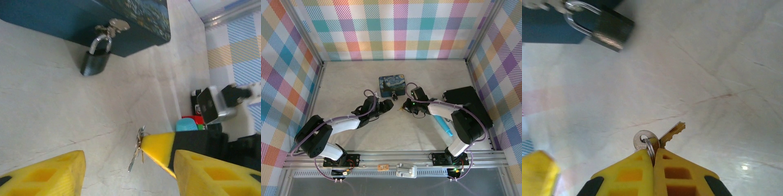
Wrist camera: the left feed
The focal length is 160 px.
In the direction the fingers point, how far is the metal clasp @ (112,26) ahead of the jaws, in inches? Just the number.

3.8

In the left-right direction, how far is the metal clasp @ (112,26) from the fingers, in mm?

left: 16

